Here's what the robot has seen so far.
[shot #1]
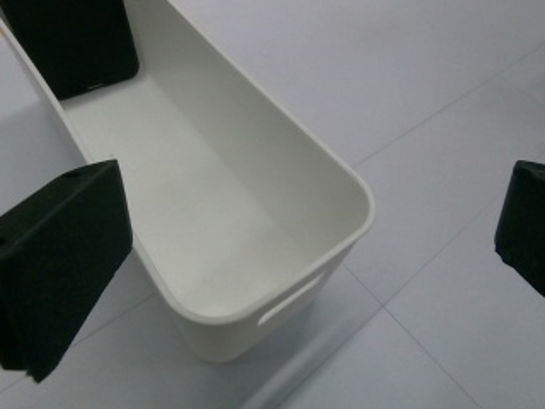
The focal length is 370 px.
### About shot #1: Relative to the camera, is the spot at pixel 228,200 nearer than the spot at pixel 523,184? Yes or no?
no

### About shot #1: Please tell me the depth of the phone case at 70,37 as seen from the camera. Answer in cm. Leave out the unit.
28.1

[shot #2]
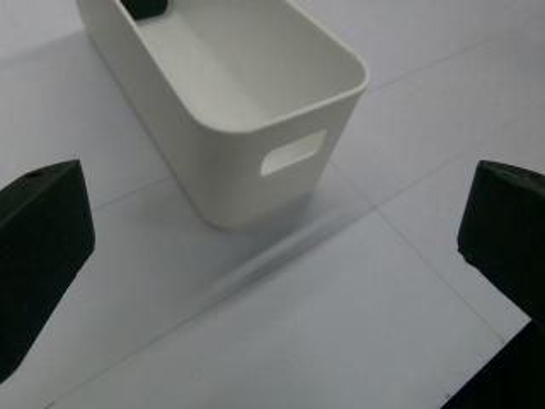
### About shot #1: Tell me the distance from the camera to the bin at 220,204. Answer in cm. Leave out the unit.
26.2

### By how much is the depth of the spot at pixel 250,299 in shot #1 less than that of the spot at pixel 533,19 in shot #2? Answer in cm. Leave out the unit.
21.9

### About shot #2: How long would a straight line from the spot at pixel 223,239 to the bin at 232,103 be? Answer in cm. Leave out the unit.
12.3

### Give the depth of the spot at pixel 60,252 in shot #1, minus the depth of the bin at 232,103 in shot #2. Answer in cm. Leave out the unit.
-23.0

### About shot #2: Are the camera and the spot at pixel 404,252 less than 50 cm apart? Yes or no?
yes

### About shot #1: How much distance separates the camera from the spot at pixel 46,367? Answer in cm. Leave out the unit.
6.4

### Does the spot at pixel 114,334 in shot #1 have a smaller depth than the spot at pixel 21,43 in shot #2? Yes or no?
yes

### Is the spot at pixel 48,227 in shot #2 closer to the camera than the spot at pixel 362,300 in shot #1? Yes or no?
yes

